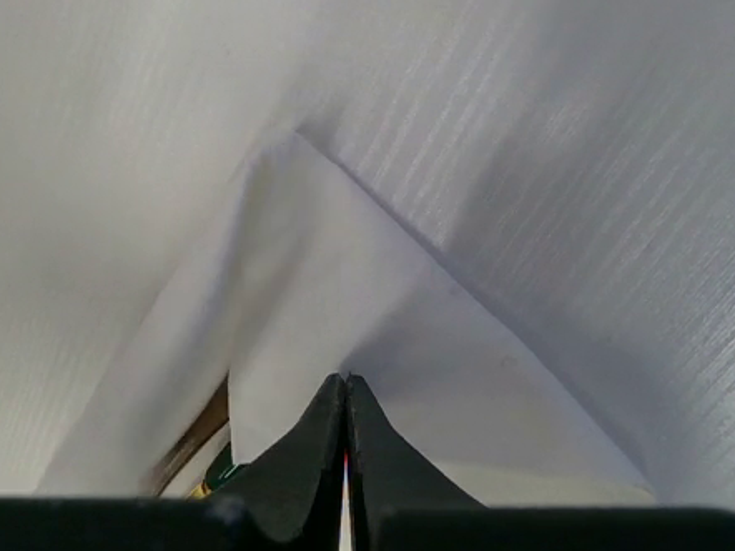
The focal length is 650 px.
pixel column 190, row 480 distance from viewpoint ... 19.6cm
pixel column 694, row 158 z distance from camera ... 12.7cm
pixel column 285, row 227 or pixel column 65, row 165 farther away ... Pixel column 65, row 165
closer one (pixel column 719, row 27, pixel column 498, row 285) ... Pixel column 719, row 27
